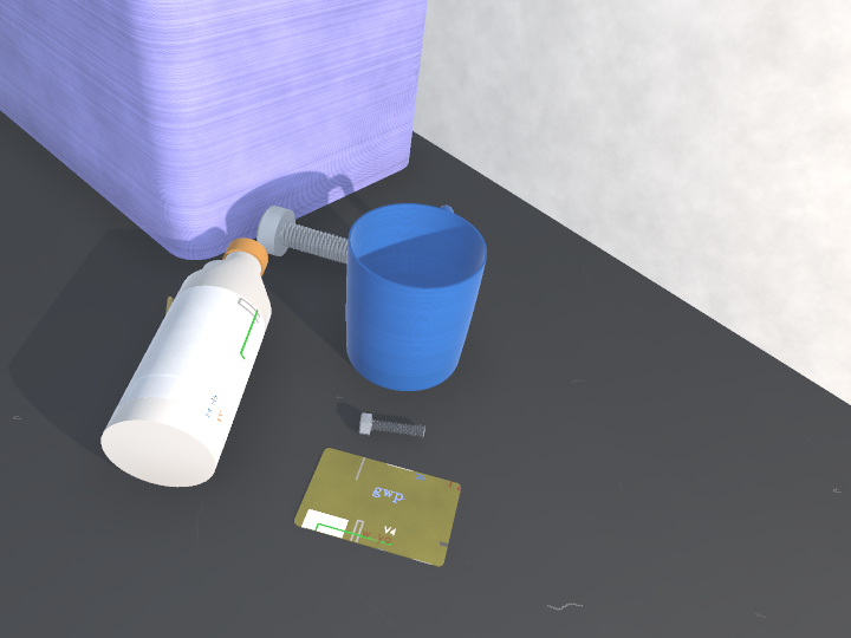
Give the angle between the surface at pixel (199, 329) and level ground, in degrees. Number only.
6
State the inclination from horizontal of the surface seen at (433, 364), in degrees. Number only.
87
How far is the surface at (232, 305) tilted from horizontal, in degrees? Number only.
28
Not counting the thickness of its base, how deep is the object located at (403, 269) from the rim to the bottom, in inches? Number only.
3.4
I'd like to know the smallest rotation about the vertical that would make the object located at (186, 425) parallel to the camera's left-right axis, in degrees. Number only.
86
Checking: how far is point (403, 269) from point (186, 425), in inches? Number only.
7.8
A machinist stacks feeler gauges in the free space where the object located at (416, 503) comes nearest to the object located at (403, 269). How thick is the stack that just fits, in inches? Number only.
2.3
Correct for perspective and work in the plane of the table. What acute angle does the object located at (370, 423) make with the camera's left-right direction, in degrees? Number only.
4
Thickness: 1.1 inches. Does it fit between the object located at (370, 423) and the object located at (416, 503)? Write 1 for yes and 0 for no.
0
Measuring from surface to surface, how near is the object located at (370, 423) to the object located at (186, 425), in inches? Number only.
2.9
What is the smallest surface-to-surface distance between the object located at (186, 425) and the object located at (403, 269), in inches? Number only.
2.0
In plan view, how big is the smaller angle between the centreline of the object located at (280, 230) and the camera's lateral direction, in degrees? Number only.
17
